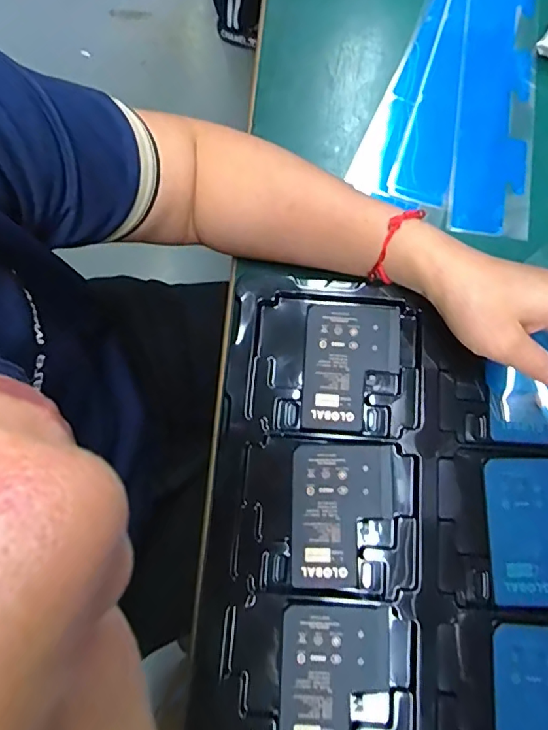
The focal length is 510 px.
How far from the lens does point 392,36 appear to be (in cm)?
43.9

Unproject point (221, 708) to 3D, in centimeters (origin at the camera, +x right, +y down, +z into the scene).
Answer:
(-3.1, 20.7, 32.8)

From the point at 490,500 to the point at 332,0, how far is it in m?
0.456

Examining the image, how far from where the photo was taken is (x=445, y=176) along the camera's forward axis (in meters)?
0.415

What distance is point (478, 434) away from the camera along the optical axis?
342mm

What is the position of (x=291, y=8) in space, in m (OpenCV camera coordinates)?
(0.016, -0.333, 0.449)

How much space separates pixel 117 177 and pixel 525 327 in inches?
10.30

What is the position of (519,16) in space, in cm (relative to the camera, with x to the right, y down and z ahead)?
(22.8, -32.4, 43.3)

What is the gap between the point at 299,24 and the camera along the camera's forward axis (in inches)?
17.53

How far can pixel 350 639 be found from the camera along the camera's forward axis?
1.074ft

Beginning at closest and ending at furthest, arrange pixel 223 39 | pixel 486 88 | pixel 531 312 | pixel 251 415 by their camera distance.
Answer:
pixel 531 312
pixel 251 415
pixel 486 88
pixel 223 39

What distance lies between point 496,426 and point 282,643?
7.76 inches

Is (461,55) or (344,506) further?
(461,55)

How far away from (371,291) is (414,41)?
258 millimetres

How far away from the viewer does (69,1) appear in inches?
52.29

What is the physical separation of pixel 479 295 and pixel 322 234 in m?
0.113

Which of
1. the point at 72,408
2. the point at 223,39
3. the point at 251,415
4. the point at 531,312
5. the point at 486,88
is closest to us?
the point at 531,312

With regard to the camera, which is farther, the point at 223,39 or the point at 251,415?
the point at 223,39

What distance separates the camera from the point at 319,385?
35.5 centimetres

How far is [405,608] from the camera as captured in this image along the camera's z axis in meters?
0.326

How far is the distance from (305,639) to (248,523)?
0.256 feet

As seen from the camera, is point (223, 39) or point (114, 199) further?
point (223, 39)

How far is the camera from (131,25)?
51.65 inches
